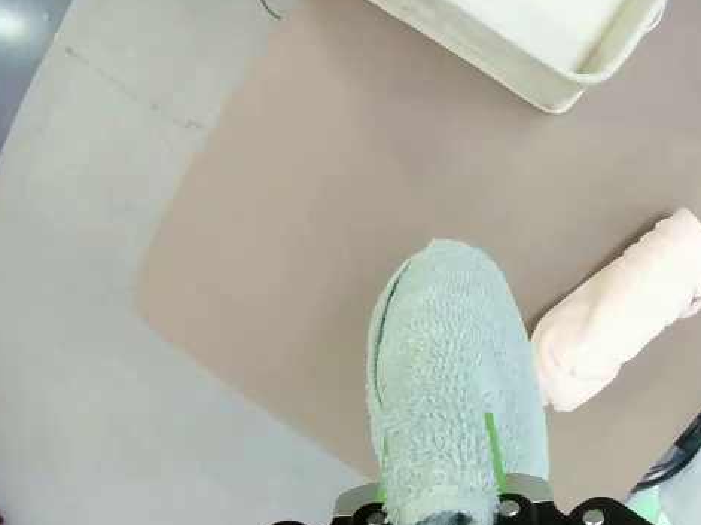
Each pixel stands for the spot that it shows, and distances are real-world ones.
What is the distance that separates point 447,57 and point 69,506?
6.935 ft

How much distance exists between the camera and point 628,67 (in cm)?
44.4

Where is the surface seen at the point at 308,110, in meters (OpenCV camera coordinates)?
(-0.041, -0.146, 0.506)

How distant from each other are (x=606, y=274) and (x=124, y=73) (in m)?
1.476

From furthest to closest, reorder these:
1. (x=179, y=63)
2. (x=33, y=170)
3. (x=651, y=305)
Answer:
(x=33, y=170) > (x=179, y=63) > (x=651, y=305)

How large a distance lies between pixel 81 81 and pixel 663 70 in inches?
62.78

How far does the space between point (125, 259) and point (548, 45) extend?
55.34 inches

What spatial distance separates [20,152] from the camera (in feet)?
5.117

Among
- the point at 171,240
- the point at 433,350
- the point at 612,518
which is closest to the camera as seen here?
the point at 612,518

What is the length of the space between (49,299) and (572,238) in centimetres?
167.8

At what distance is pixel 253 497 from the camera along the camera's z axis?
5.284 feet

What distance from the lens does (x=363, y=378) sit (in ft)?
1.819

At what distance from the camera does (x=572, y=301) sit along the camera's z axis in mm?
450

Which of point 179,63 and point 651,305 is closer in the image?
point 651,305

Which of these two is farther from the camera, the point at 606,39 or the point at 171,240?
the point at 171,240

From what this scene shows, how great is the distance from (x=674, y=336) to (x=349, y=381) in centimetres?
34.4

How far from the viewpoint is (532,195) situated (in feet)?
1.586

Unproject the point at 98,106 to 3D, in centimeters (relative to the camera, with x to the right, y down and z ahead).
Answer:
(-77.0, -48.4, 148.3)

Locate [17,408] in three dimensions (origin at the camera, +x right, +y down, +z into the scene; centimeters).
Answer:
(-128.8, 53.0, 173.8)

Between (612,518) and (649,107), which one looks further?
(649,107)

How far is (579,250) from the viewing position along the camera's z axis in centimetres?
48.4

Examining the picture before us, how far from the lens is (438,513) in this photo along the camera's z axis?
0.098 metres

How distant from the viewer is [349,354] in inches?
21.30
